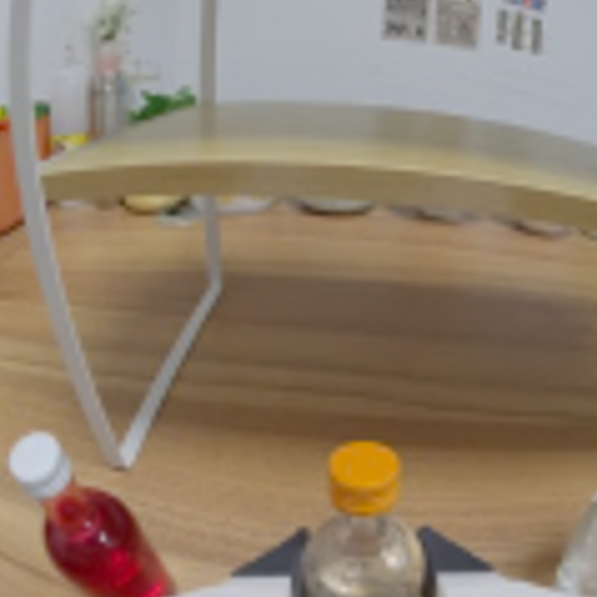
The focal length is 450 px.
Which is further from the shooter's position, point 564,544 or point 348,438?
point 348,438

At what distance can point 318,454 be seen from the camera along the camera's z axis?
0.741 feet

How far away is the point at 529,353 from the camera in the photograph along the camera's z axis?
30.0 centimetres

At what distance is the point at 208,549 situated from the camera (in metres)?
0.174

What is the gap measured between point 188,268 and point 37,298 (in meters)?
0.157

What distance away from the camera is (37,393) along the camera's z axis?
0.853 ft

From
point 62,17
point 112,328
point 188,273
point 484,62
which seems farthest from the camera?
point 484,62

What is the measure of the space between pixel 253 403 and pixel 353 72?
1.772m

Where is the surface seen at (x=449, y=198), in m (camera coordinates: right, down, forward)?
(0.042, -0.029, 0.118)

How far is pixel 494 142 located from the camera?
180mm

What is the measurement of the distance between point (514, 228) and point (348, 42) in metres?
1.461

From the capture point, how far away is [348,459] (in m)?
0.092

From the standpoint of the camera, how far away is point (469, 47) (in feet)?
5.054

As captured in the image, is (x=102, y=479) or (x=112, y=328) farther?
(x=112, y=328)

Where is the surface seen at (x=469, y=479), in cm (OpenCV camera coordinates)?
(8.8, 9.6, 20.5)

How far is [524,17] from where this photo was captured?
4.638 feet

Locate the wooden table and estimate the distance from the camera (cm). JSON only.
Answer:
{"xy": [418, 363], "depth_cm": 29.2}

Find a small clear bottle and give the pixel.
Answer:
(363,584)

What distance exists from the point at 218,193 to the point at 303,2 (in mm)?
1877
